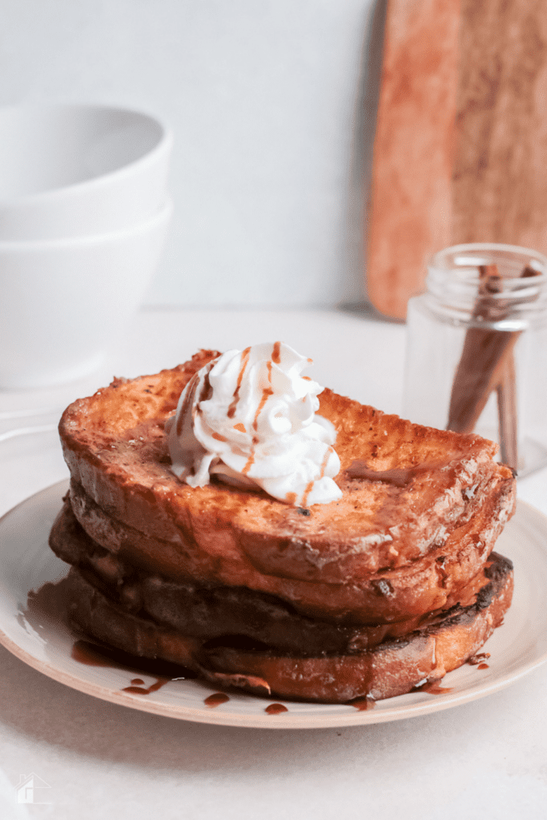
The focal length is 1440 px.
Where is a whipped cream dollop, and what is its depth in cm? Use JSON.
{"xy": [255, 428], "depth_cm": 41.2}
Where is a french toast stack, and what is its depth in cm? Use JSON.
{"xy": [283, 557], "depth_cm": 38.3}
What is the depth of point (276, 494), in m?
0.406
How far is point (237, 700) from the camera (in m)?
0.385
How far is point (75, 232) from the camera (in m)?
0.590
